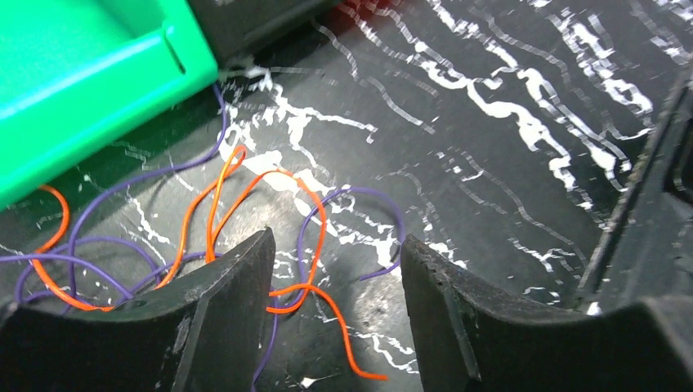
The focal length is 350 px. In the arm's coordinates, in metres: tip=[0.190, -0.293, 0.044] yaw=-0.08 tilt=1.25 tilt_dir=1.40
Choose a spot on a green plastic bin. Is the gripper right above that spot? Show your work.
Green plastic bin: pixel (107, 59)
Spot straight below the gripper: (318, 256)
Error right in the picture ≈ -0.097 m
Error up in the picture ≈ 0.066 m
Picture right, in the arm's axes = (cos(yaw), sin(yaw)) = (cos(-0.08), sin(-0.08)) = (0.997, -0.080)
Picture up, in the arm's axes = (-sin(yaw), cos(yaw)) = (0.080, 0.997)
Move = error right × picture right + error up × picture up = -0.097 × (0.997, -0.080) + 0.066 × (0.080, 0.997) = (-0.091, 0.074) m
Goal = tip + move = (0.190, -0.293) + (-0.091, 0.074) = (0.099, -0.219) m
Length of the move = √((-0.091)² + 0.074²) = 0.117 m
Lined up (within 0.02 m)? 0.117 ≥ 0.02, so no
